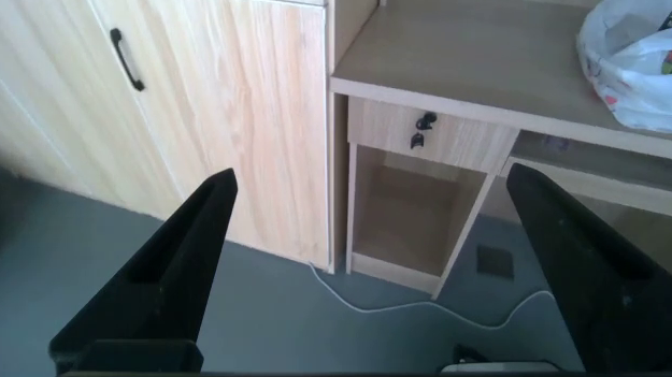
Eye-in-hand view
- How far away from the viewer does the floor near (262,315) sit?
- It's about 101.0 centimeters away.
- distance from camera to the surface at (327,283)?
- It's roughly 107.7 centimeters from the lens.
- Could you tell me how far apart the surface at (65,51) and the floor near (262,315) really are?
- approx 78.5 centimeters
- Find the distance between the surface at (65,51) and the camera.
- Maybe 73.2 centimeters.
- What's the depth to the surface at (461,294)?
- Roughly 105.2 centimeters from the viewpoint.
